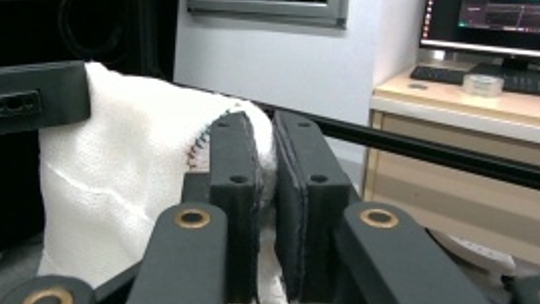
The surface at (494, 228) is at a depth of 1336mm.
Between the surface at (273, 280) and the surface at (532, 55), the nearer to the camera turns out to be the surface at (273, 280).
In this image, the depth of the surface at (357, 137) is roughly 1089mm.
